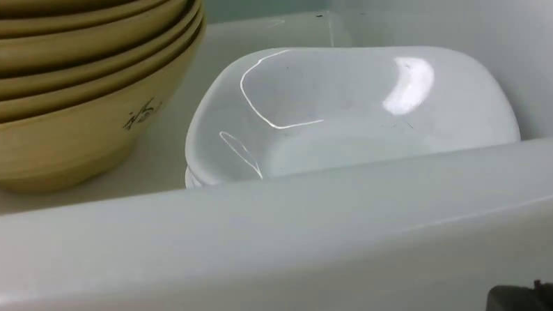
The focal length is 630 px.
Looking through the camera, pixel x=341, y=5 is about 54.8 centimeters away.
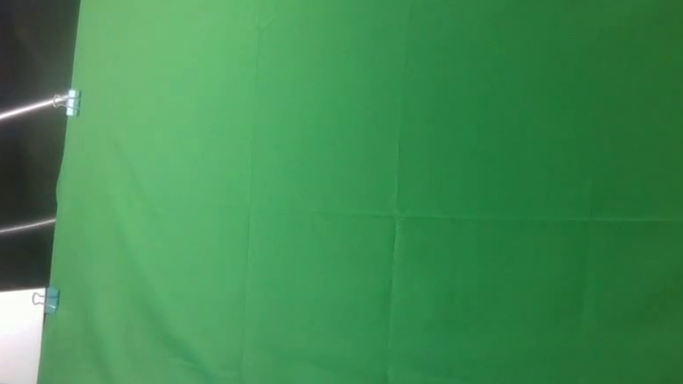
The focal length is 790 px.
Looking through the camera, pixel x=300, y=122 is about 82.0 centimeters away.
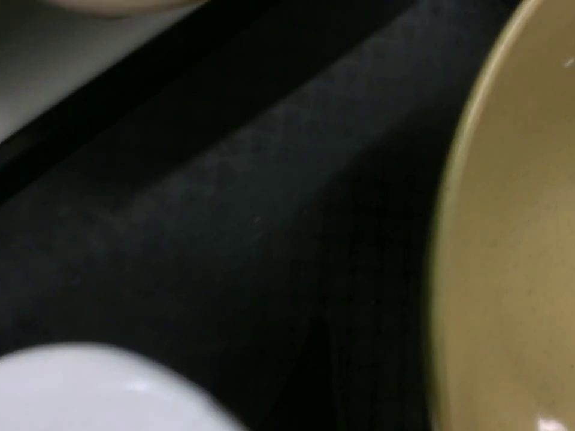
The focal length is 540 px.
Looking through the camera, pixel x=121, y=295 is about 15.8 centimeters away.
